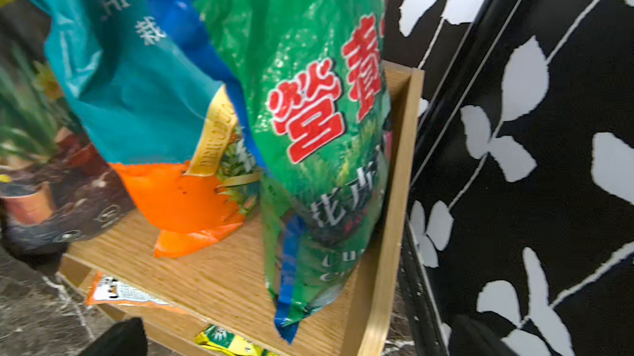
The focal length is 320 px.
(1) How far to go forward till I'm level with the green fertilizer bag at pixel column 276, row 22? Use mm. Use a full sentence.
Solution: Along the gripper's pointing direction, the green fertilizer bag at pixel column 276, row 22 lies ahead of the fingertips by 42 mm.
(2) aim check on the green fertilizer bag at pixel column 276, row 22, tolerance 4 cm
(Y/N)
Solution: N.
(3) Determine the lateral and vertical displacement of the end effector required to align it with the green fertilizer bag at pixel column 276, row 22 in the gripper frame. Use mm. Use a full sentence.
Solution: The in-plane displacement from the gripper axis to the green fertilizer bag at pixel column 276, row 22 amounts to 6 mm to the left and 77 mm up.
